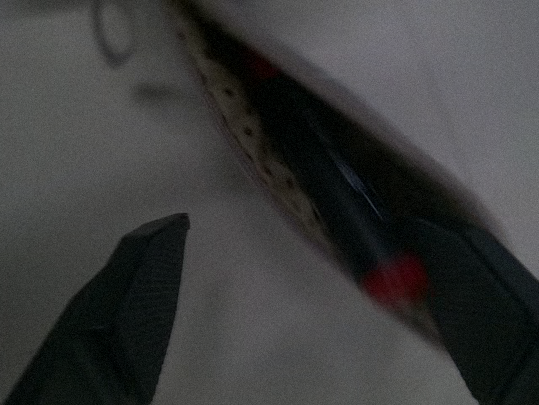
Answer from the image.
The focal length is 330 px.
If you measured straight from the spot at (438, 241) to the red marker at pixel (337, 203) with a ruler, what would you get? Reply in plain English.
Estimated: 3.1 cm.

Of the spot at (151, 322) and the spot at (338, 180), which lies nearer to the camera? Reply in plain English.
The spot at (151, 322), it seems.

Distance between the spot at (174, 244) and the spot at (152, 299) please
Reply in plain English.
Somewhere around 1.9 cm.

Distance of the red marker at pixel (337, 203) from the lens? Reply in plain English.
The red marker at pixel (337, 203) sits about 10.3 cm away.

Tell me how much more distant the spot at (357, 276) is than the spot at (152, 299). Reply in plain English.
2.1 cm.

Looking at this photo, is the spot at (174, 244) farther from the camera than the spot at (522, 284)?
Yes

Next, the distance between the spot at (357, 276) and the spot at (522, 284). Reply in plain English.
roughly 4.0 cm

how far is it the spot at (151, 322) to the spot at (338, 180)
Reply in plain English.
Around 6.9 cm.

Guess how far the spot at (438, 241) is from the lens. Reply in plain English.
The camera is 8.1 cm from the spot at (438, 241).

